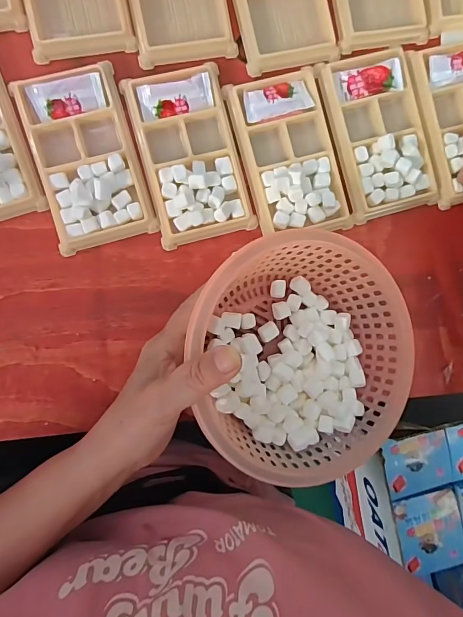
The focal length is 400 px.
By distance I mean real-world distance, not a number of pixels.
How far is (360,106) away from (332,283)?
15.5cm

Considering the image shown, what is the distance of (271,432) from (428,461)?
619 millimetres

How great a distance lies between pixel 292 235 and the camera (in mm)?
276

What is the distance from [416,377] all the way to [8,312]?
1.162 feet

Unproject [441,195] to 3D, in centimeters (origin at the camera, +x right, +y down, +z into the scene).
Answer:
(18.5, -10.0, 35.6)

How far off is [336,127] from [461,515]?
0.805 meters

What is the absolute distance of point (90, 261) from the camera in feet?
1.080

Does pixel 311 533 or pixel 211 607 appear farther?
pixel 311 533

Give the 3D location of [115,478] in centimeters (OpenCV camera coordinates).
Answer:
(-7.6, 11.2, 26.3)

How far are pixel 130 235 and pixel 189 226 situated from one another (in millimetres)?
49

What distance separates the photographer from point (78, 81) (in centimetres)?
30.7

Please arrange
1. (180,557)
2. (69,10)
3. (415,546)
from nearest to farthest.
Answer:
(180,557) < (69,10) < (415,546)

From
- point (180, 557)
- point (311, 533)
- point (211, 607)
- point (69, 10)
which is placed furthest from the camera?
point (69, 10)

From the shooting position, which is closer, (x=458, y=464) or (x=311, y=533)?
(x=311, y=533)

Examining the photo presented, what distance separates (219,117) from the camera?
1.084 feet

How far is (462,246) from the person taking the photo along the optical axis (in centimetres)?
36.2

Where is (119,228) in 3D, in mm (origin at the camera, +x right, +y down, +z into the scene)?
(-91, -64, 325)

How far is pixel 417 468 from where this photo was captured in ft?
2.530

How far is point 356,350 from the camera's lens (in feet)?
1.076

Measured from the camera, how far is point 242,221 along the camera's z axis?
0.333m

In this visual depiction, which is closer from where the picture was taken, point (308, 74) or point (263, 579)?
point (263, 579)

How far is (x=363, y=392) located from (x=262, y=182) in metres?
0.190

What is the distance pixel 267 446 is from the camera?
11.70 inches
